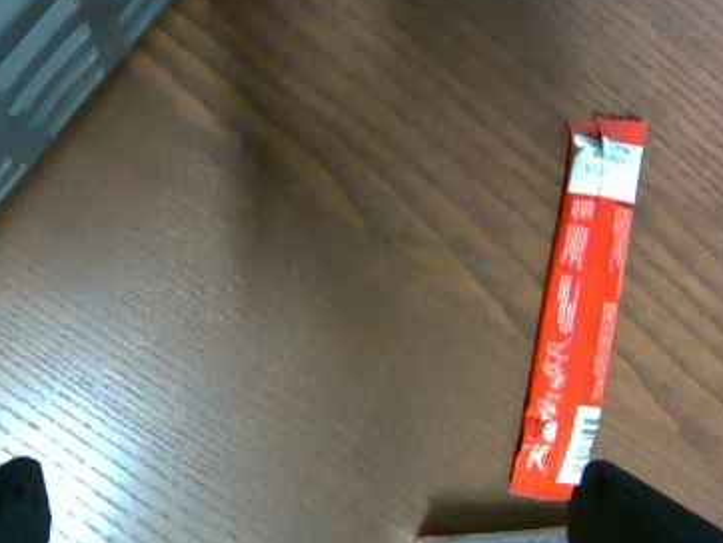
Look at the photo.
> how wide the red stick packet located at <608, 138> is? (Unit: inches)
It's about 1.1 inches across.
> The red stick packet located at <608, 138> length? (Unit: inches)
Somewhere around 6.2 inches.
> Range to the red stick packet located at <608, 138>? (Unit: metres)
Around 0.261 metres.
